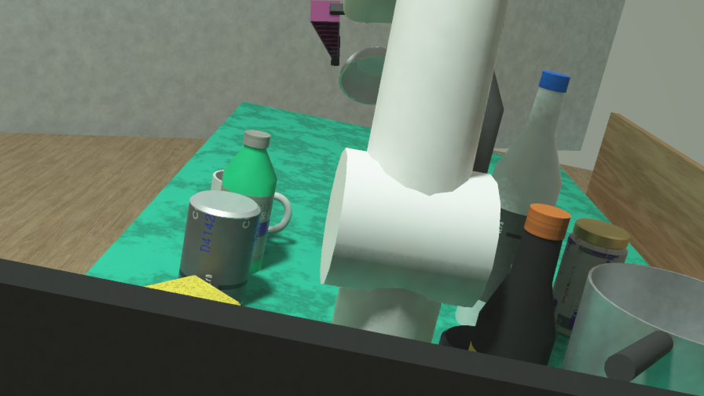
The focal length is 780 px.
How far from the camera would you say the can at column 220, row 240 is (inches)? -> 31.2
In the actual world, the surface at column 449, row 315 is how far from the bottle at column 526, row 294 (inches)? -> 14.3
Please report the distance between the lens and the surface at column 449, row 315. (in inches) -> 36.6
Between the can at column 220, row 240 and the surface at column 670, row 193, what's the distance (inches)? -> 38.4
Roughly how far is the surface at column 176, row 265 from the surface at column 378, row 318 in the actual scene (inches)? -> 16.2
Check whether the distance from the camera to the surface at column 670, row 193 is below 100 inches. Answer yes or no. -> Yes.
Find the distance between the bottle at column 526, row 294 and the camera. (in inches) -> 22.5
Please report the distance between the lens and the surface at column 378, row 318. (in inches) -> 22.1
